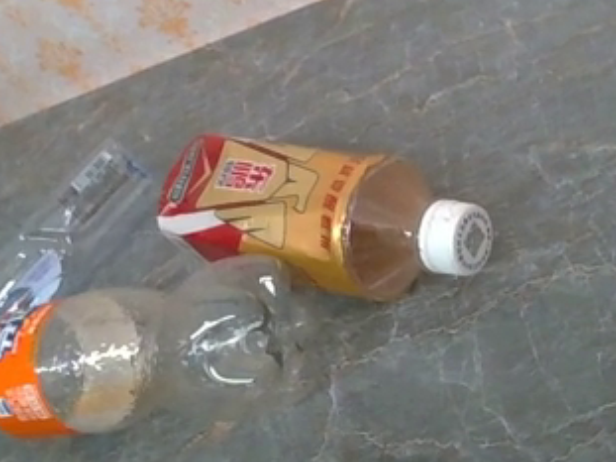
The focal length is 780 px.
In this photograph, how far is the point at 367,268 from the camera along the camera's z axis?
336mm

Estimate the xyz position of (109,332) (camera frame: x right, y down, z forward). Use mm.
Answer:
(-92, 46, 368)

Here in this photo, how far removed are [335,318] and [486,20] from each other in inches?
8.08

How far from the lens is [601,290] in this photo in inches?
12.15

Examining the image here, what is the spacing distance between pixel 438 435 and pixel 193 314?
0.368ft

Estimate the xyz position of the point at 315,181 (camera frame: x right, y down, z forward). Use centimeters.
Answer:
(0.4, -2.3, 34.6)

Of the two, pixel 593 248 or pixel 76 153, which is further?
pixel 76 153

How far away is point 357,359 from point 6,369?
0.17 meters

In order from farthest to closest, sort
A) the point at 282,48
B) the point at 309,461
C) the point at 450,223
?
the point at 282,48, the point at 309,461, the point at 450,223

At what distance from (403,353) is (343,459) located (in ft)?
0.17

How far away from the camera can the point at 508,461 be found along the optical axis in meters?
0.29

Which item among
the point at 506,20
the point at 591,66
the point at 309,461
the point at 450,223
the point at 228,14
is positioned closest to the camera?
the point at 450,223

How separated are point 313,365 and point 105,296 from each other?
10.8 centimetres

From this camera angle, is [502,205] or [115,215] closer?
[502,205]

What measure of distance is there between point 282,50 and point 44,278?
0.23 m

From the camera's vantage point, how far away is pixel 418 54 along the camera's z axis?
0.47 meters

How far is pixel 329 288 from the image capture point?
354 mm

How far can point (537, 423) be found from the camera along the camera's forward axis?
0.962 feet

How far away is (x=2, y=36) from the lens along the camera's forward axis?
0.73 meters

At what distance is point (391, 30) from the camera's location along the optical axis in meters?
0.51

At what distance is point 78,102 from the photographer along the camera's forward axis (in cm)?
73.8

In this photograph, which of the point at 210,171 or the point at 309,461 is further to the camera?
the point at 210,171

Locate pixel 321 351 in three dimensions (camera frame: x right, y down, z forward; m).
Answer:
(0.007, 0.056, 0.373)
